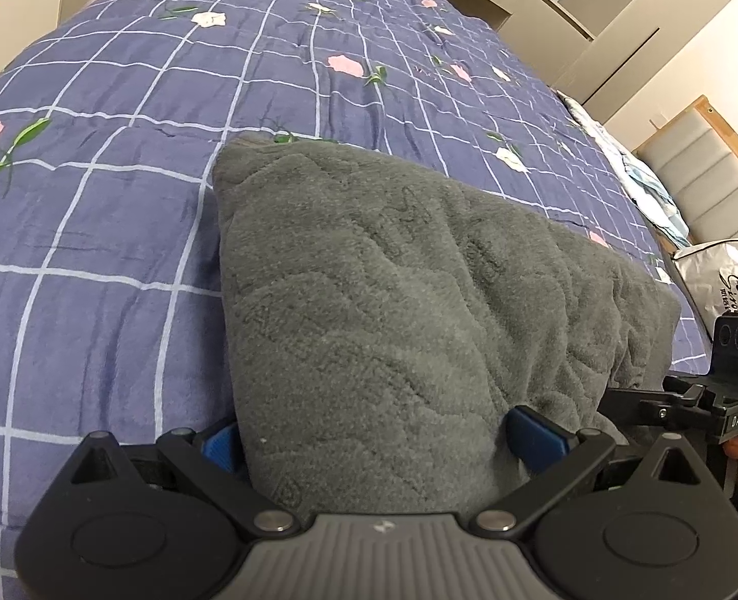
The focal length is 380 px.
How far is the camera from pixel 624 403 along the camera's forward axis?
16.4 centimetres

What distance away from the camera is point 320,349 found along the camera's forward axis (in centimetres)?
10.4

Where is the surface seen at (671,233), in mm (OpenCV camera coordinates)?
(989, -236, 941)

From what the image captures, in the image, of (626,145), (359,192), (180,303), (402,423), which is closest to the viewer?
(402,423)

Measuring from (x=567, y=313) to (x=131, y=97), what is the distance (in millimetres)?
300

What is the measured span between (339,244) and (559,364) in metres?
0.105

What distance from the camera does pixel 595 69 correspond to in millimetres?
1525

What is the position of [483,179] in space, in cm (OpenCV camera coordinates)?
(11.2, -12.1, 35.1)

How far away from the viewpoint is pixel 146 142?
0.185 meters

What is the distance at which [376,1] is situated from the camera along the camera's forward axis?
2.047 ft

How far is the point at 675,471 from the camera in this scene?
0.064 m

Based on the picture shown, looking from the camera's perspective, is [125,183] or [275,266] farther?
[125,183]

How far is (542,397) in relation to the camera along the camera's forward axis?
141mm

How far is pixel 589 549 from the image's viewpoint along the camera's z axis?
0.138 feet

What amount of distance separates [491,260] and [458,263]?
18 millimetres

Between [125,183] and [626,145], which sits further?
[626,145]

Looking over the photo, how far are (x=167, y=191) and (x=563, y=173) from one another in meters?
0.499

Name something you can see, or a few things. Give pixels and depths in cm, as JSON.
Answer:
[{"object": "grey fleece pants", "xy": [408, 292], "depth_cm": 11.7}]
